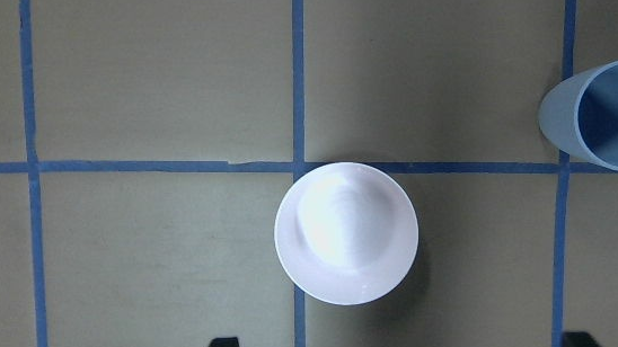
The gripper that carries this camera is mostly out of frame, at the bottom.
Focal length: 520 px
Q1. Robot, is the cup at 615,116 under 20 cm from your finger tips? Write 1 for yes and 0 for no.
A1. 0

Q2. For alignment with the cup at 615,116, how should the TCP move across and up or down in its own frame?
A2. right: 20.4 cm and up: 6.1 cm

